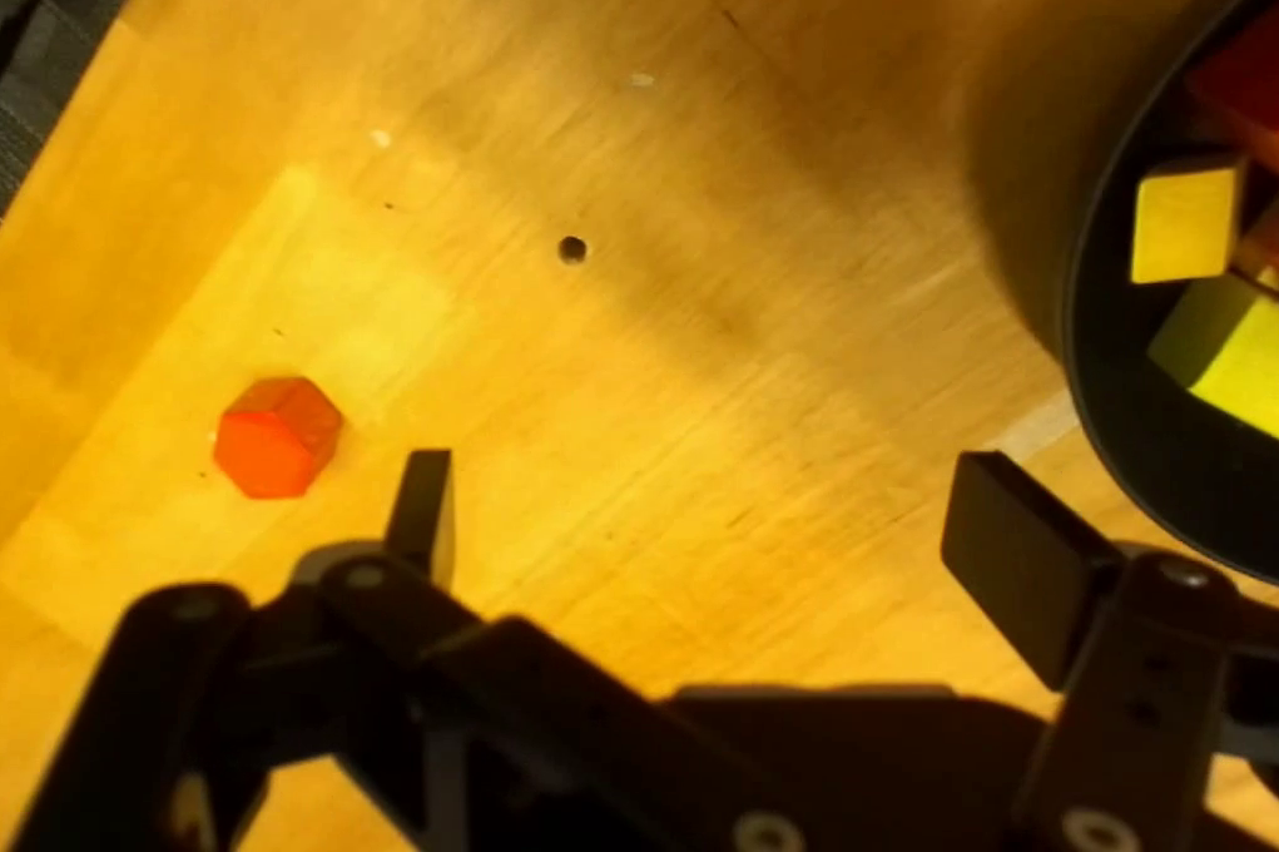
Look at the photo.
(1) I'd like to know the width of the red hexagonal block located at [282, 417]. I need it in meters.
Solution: 0.043 m.
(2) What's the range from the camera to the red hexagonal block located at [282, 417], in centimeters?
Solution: 31.1 cm.
